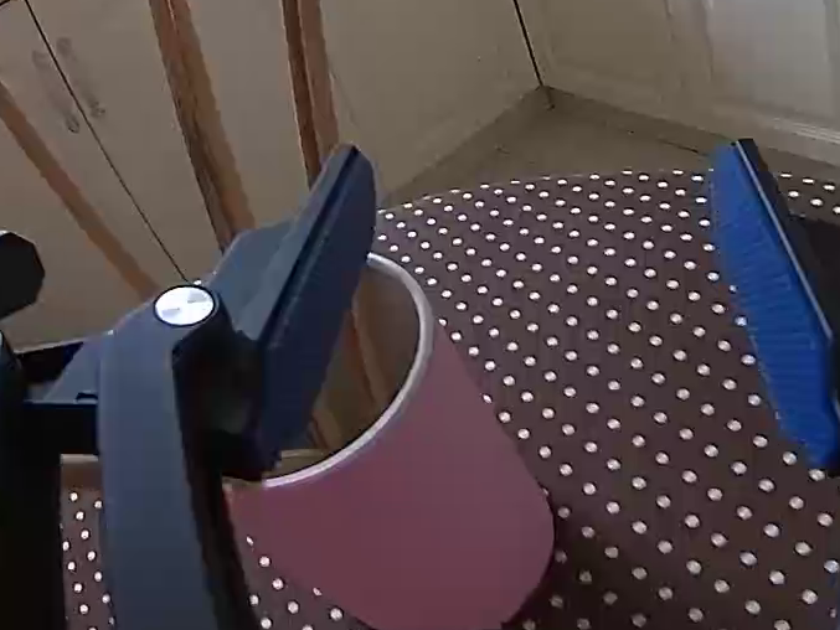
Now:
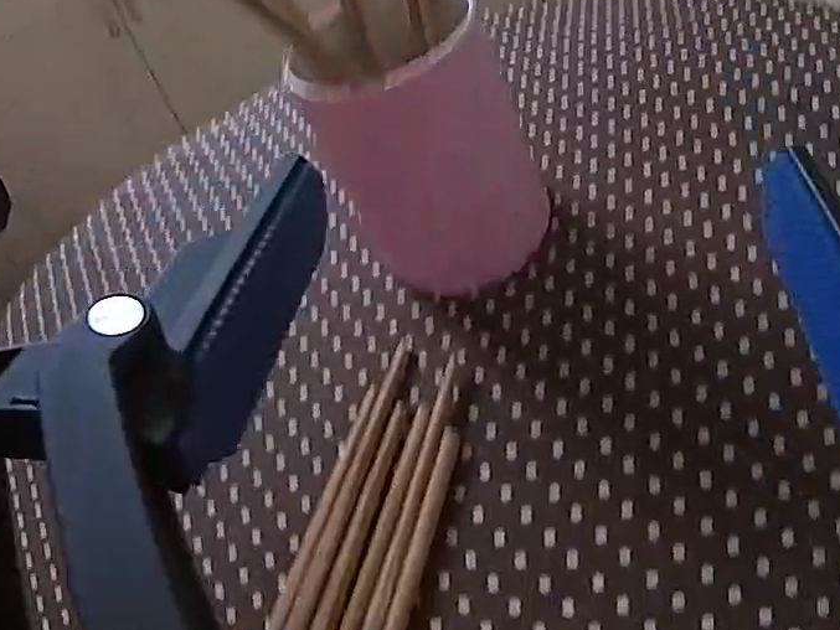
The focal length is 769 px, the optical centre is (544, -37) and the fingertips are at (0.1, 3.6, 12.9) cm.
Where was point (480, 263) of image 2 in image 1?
[462, 612]
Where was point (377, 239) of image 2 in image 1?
[329, 580]
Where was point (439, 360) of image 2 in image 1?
out of view
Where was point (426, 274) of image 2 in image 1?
[383, 625]
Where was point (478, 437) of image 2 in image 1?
out of view
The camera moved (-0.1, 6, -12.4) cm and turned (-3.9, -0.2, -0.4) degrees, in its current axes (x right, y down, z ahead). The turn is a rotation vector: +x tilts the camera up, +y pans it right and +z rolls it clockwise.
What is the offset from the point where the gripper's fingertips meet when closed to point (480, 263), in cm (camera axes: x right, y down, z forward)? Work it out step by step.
In image 1: (462, 612)
Lens distortion: too large to triangulate
Depth by eye: about 29.9 cm
Right of the camera: about -2.6 cm
Down from the camera: about 12.4 cm
Offset = (right, down, depth) - fingertips = (-2.6, 12.4, 29.9) - (0.1, 3.6, 12.9) = (-2.7, 8.8, 17.0) cm
Between the fingers? no
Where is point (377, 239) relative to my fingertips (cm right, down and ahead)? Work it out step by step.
In image 1: (329, 580)
Lens distortion: too large to triangulate
Depth by eye: about 30.5 cm
Right of the camera: about -7.1 cm
Down from the camera: about 11.7 cm
Offset = (right, down, depth) - fingertips = (-7.1, 11.7, 30.5) - (0.1, 3.6, 12.9) = (-7.2, 8.1, 17.6) cm
Between the fingers? no
